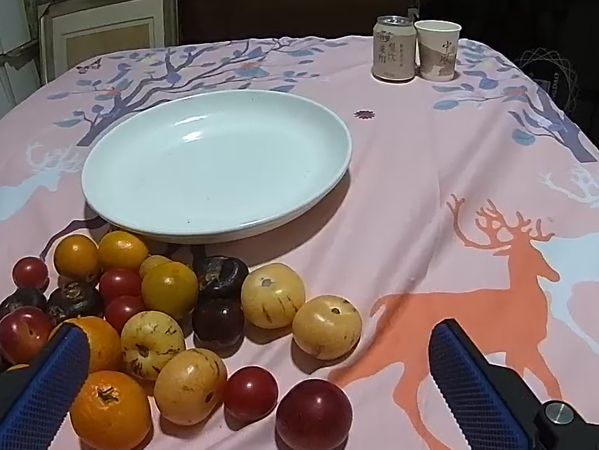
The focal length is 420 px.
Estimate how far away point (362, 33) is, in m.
1.38
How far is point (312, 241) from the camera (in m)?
0.33
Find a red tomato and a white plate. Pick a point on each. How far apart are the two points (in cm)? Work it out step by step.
Red tomato: pixel (116, 282), depth ≈ 27.6 cm
White plate: pixel (211, 167), depth ≈ 41.6 cm
Difference across the image ≈ 10.4 cm
Depth difference = 41.6 - 27.6 = 14.0 cm
Total distance = √(difference across the image² + depth difference²) = √(10.4² + 14.0²) = 17.4 cm
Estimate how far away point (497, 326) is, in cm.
24.0
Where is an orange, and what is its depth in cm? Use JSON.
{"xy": [112, 415], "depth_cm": 18.5}
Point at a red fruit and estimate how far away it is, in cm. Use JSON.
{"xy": [249, 396], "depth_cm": 20.3}
